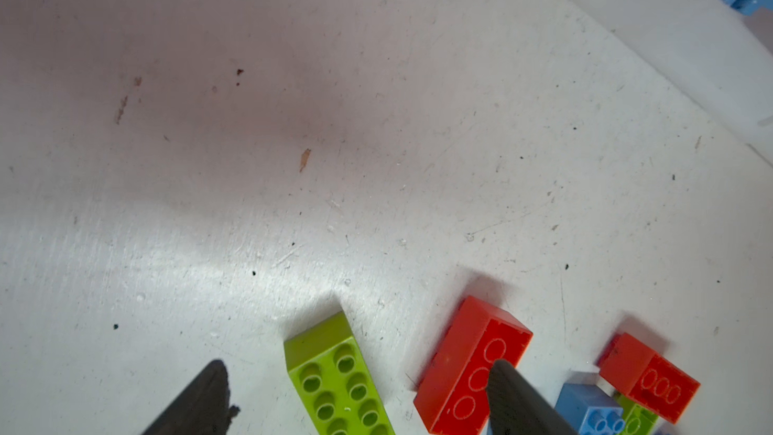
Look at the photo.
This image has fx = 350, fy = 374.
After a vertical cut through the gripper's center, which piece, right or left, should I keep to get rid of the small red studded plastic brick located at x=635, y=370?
left
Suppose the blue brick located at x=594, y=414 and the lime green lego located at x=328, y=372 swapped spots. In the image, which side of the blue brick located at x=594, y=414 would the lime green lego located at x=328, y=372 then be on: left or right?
right
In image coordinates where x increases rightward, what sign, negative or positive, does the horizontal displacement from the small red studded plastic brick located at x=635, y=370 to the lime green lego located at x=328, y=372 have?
negative
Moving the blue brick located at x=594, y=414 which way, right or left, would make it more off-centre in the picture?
right
